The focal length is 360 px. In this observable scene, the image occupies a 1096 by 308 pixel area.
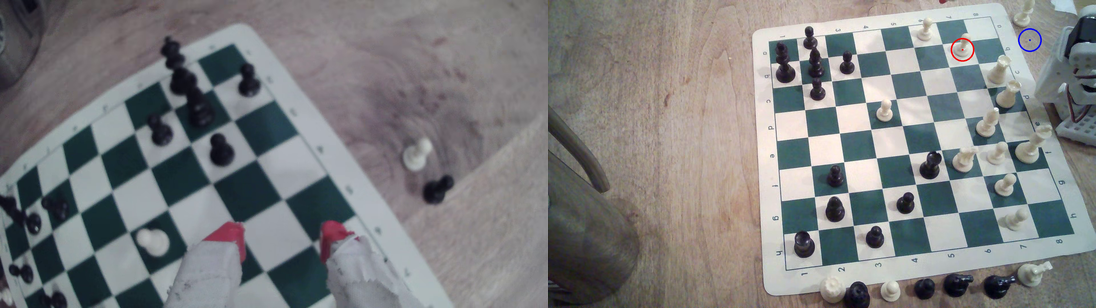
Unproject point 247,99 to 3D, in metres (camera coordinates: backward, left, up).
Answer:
(-0.267, 0.031, 0.048)

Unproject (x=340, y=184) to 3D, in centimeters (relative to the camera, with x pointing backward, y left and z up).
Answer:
(-24.4, -3.7, -1.6)

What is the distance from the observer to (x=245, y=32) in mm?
292

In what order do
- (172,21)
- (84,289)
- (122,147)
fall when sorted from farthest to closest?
(172,21) → (122,147) → (84,289)

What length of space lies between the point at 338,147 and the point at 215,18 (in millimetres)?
167

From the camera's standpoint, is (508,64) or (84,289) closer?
(84,289)

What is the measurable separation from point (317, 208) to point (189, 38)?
18.7cm

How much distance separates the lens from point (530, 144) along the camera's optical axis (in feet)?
0.853

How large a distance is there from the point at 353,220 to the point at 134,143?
174 mm

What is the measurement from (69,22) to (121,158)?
218mm

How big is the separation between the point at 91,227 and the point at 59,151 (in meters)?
0.082

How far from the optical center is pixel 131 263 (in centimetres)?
22.1

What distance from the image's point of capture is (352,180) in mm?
245

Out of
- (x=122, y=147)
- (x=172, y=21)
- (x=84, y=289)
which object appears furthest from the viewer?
(x=172, y=21)

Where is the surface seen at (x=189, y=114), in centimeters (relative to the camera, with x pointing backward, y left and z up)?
(-26.2, 7.6, 3.6)

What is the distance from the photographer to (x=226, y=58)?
28.2cm

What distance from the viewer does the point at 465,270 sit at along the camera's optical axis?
22.2 centimetres

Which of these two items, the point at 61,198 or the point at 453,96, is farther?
the point at 453,96

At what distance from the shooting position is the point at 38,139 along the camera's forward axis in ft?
0.828

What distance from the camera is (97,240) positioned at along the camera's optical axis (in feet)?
0.736

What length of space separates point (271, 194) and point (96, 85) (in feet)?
0.632

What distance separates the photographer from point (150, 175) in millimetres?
244
